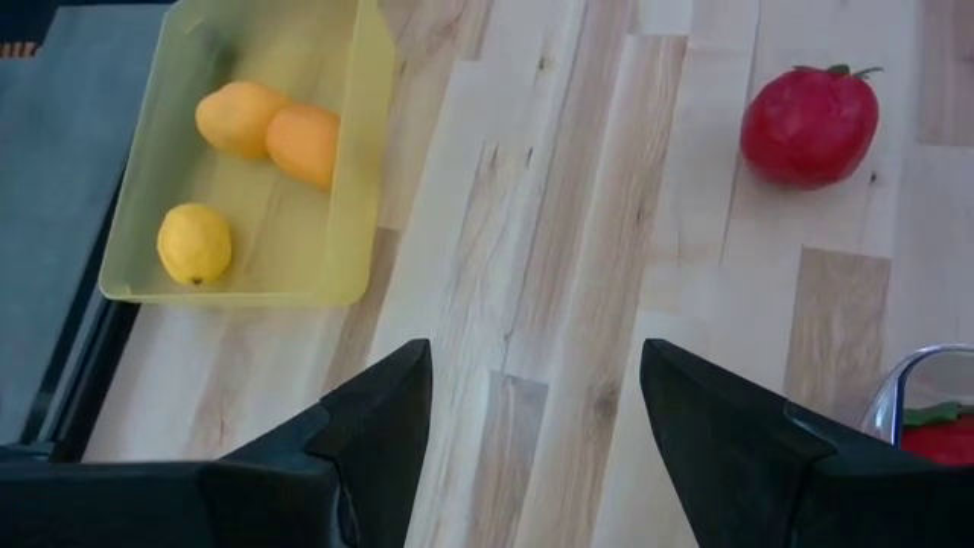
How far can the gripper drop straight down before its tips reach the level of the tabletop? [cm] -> 21.1
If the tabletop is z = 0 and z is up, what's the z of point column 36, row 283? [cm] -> 1.7
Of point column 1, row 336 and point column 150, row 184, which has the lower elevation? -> point column 1, row 336
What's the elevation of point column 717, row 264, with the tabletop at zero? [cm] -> 0.0
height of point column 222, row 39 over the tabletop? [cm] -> 3.3
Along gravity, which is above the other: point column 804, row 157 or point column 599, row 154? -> point column 804, row 157
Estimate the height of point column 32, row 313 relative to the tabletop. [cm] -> 1.8
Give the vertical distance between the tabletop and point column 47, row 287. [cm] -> 1.7
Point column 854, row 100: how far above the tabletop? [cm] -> 6.2
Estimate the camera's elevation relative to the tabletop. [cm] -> 32.0
